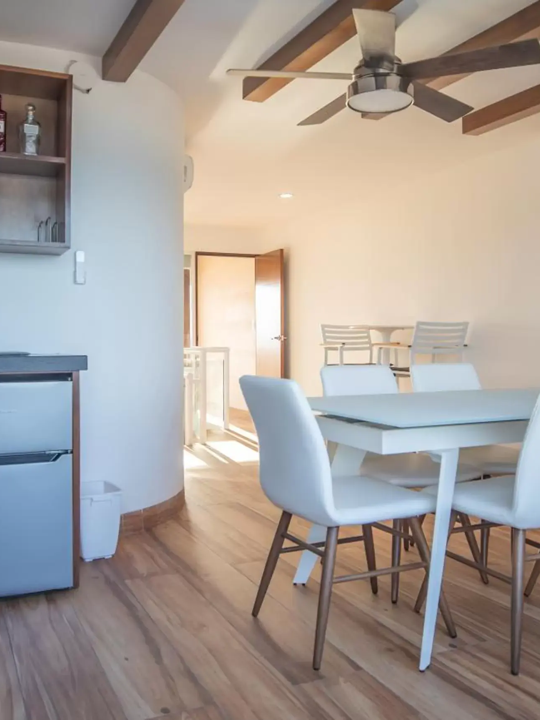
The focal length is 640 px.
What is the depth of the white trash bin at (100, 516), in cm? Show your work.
Edges: (100, 480), (100, 559)
Physical size: about 32.9 cm
Size in the image = 559 - 480 = 79 px
Depth = focal length * physical size / size in the image = 640 * 32.9 / 79 = 266.5 cm
